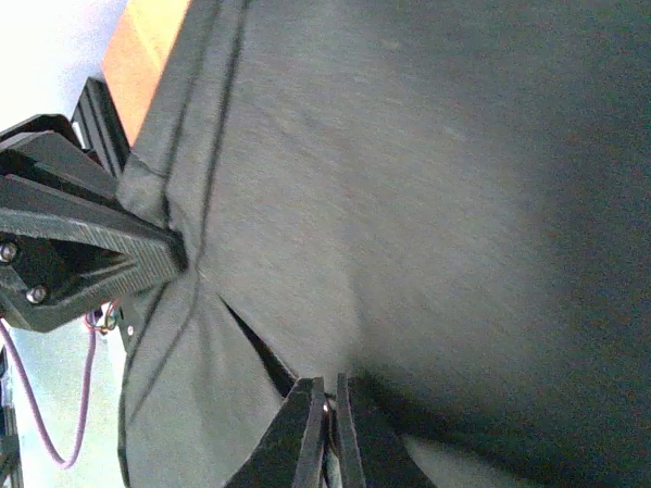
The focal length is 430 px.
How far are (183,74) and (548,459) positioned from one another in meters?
0.14

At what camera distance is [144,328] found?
0.551 ft

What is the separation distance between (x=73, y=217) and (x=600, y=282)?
0.15 m

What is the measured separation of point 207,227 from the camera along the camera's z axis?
14.1 centimetres

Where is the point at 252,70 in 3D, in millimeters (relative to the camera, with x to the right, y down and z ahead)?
(-22, -52, 128)

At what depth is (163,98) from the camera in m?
0.13

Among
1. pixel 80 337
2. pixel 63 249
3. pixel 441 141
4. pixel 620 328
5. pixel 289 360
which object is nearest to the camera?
pixel 620 328

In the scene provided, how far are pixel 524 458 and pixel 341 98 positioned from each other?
98 millimetres

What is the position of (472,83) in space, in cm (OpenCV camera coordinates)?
(3.5, -3.8, 10.1)

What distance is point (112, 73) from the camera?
530mm

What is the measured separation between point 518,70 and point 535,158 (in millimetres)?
21

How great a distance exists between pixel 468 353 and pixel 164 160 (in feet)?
0.35

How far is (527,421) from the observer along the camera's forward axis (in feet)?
0.29

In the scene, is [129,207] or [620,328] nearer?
[620,328]

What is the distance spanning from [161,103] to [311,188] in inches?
2.26

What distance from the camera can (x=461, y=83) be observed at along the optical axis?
0.10m

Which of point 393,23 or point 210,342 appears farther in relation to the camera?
point 210,342

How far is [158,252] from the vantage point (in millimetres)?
145

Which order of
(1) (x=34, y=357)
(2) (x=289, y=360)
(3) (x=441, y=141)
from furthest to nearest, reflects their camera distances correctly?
(1) (x=34, y=357) > (2) (x=289, y=360) > (3) (x=441, y=141)

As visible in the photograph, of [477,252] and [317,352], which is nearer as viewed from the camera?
[477,252]

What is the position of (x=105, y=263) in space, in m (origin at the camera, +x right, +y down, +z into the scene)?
(-0.088, 0.008, 0.169)

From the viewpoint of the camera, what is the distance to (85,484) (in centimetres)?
48.9

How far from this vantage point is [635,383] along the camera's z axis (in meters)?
0.08
